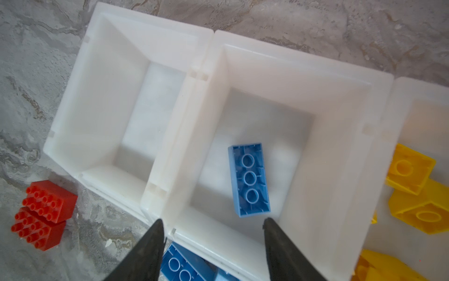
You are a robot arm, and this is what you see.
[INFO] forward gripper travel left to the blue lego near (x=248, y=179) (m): 0.06
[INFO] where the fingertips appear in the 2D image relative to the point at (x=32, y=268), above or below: above
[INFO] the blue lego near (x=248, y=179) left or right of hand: right
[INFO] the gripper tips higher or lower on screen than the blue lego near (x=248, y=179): lower
